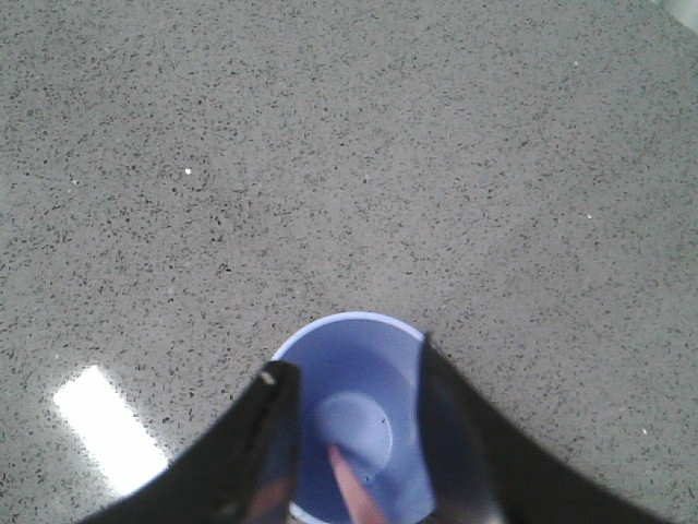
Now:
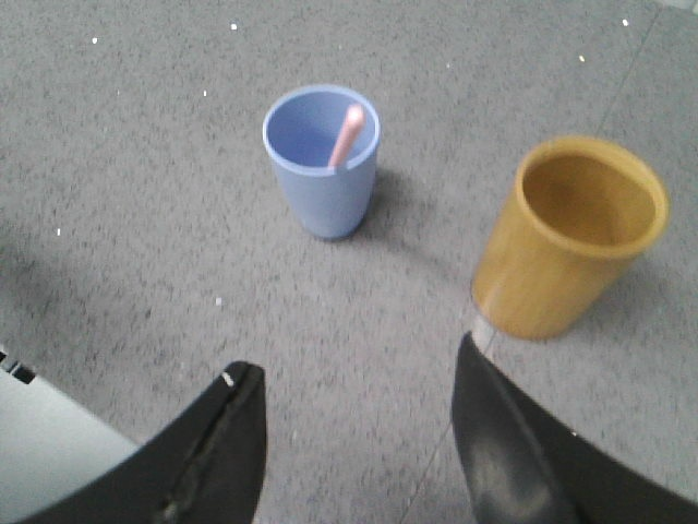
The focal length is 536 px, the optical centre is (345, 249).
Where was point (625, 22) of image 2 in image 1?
out of view
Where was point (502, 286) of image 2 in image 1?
out of view
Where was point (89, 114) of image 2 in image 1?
[60, 149]
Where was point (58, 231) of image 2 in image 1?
out of view
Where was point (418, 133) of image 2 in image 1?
[515, 330]
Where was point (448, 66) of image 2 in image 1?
[589, 222]
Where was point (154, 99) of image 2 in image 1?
[156, 151]
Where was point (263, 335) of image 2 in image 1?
out of view
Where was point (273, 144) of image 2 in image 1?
hidden
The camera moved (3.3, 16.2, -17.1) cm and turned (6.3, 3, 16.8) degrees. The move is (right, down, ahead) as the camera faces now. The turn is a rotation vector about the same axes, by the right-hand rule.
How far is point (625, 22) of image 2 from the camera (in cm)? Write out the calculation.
Same point in image 1: out of view, so can't triangulate
Estimated depth ≈ 56.7 cm
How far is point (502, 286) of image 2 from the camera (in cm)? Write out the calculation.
Same point in image 1: out of view, so can't triangulate
Estimated depth ≈ 35.1 cm
